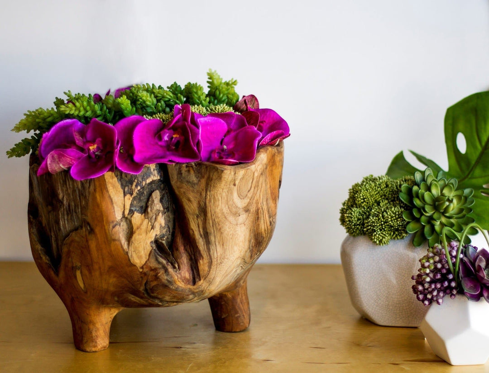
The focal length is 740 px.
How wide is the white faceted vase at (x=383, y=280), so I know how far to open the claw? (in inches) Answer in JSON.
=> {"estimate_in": 4.6}
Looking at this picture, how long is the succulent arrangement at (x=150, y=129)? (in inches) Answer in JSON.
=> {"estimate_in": 12.2}
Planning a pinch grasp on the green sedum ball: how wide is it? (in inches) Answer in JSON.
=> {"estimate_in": 3.8}
